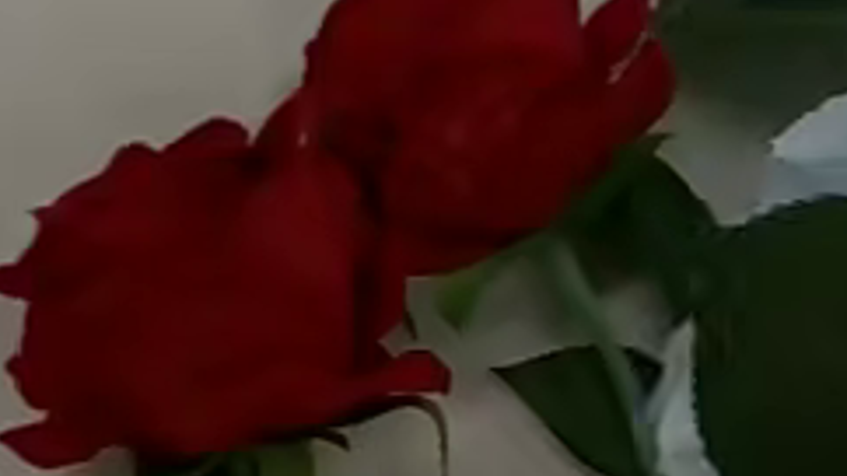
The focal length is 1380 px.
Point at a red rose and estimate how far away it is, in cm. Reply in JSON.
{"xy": [211, 288], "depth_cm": 25.0}
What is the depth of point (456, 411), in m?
0.328
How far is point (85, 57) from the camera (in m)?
0.322
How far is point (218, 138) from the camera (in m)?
0.263
